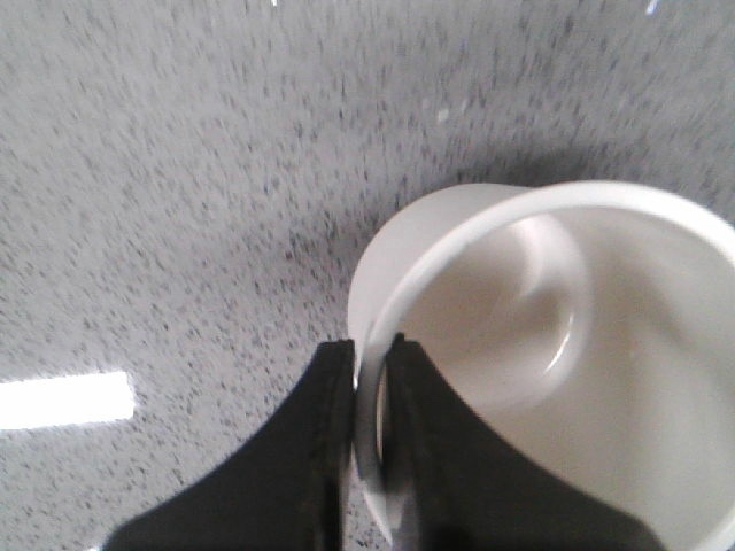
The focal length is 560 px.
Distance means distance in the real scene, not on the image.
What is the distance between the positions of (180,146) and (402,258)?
0.517ft

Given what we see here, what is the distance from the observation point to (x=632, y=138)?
0.668 feet

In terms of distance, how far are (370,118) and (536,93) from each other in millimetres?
63

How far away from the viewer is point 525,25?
0.208 metres

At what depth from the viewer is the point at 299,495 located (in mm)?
64

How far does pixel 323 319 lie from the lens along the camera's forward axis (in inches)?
8.97

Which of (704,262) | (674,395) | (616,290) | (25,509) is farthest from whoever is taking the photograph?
(25,509)

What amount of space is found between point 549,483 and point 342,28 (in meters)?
0.194

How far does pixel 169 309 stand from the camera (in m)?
0.241

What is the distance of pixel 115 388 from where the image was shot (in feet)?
0.811

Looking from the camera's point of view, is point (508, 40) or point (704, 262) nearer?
point (704, 262)

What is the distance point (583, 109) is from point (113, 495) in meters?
0.252

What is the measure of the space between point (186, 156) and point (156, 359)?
8.8 centimetres

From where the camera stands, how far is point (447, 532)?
0.060 meters

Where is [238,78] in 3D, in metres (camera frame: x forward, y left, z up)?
(0.231, 0.053, 0.070)

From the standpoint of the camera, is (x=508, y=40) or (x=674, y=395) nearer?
(x=674, y=395)

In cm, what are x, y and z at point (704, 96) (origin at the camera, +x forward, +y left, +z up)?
(19.8, -11.7, 5.3)

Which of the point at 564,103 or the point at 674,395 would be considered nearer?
the point at 674,395

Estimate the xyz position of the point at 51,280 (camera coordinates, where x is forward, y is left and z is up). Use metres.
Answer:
(0.251, 0.140, -0.014)

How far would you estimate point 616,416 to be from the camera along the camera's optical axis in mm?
164

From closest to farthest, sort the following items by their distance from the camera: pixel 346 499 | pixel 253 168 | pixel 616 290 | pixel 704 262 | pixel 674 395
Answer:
pixel 346 499, pixel 704 262, pixel 674 395, pixel 616 290, pixel 253 168

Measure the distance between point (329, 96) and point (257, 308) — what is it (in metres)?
0.090

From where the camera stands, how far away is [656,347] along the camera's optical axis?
0.157m
